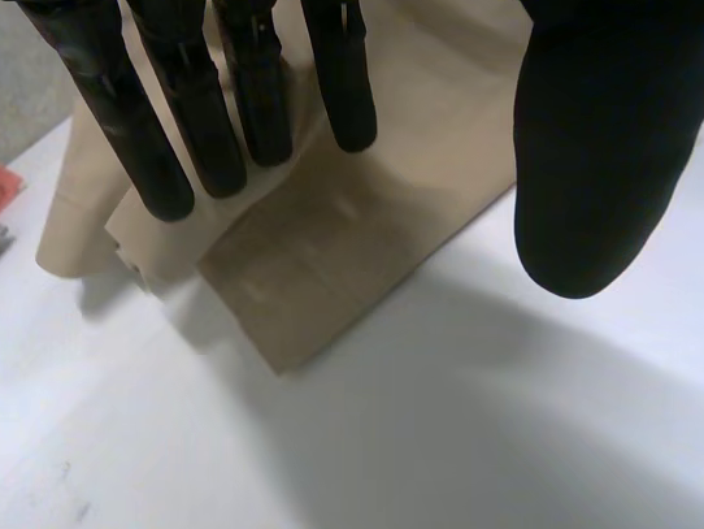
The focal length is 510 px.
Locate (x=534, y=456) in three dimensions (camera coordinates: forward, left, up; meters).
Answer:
(0.136, -0.048, -0.051)

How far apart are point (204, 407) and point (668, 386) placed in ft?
0.47

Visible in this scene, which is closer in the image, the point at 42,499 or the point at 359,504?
the point at 359,504

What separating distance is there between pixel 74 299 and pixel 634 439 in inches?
10.39

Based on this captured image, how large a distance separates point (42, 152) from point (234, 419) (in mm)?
528

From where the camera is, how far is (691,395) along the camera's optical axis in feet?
0.45

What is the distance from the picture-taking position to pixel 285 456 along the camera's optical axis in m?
0.16

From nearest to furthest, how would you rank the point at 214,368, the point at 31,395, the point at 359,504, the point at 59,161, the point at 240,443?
the point at 359,504
the point at 240,443
the point at 214,368
the point at 31,395
the point at 59,161

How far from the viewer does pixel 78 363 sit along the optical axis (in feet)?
0.75

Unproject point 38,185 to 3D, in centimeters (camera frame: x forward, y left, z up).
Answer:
(46.0, 29.2, 7.4)

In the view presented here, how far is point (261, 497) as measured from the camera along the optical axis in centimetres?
14.7

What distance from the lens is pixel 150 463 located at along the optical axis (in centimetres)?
17.2

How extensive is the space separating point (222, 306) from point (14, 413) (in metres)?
0.11

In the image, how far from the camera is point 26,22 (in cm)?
58.0

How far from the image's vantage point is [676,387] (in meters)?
0.14

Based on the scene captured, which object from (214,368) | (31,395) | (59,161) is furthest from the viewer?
(59,161)

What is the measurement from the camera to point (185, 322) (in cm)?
21.3

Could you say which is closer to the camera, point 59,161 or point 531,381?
point 531,381

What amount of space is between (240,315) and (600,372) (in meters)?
0.13

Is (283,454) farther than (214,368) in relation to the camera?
No

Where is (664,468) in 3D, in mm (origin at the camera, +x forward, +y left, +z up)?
(127, -76, -50)

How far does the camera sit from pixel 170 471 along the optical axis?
16.6 cm

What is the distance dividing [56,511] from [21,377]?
0.10 m
